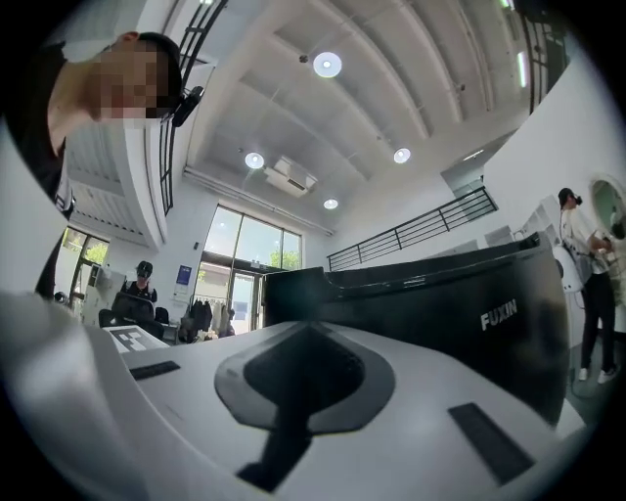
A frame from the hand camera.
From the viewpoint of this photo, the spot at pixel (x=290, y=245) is 6.01 m away.
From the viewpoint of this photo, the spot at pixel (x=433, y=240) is 3.56 m away.
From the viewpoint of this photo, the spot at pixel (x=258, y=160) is 3.81 m away.
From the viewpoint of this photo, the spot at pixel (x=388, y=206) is 4.90 m away.
